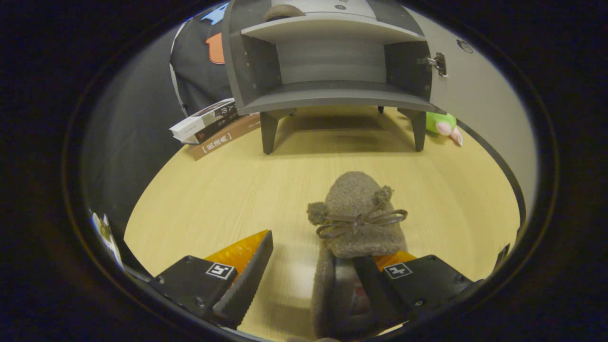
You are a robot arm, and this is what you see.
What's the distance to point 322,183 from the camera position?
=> approx. 9.8 in
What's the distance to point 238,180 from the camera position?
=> approx. 10.8 in
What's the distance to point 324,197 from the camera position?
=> approx. 8.8 in
